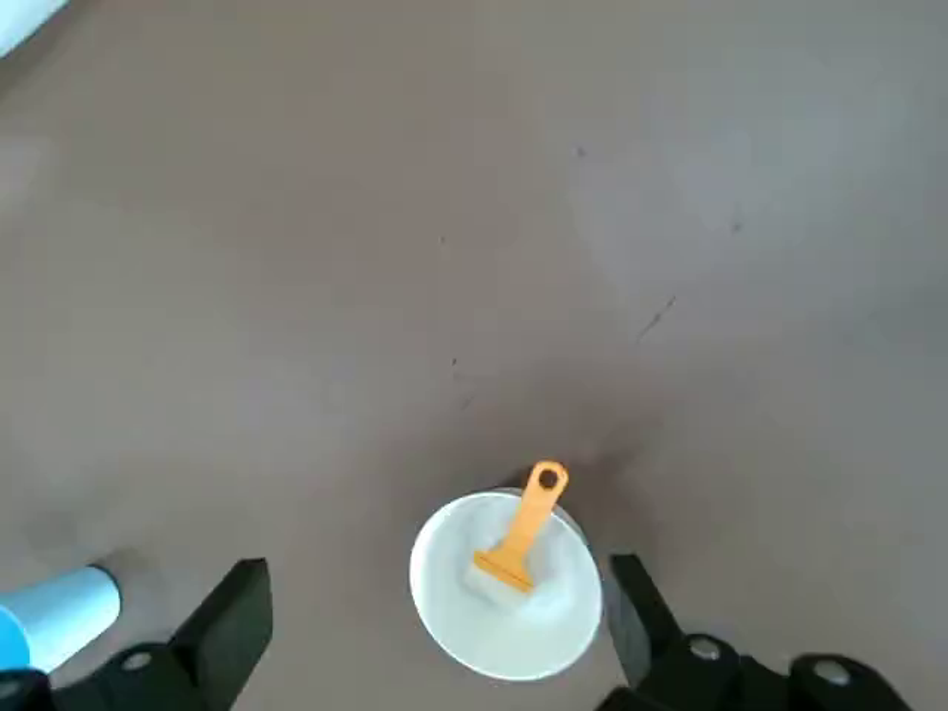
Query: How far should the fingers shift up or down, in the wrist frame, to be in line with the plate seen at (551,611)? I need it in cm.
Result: 13.1 cm down
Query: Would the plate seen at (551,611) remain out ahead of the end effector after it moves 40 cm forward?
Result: Nope
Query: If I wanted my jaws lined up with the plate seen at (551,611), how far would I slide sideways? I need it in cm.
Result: 5.6 cm right
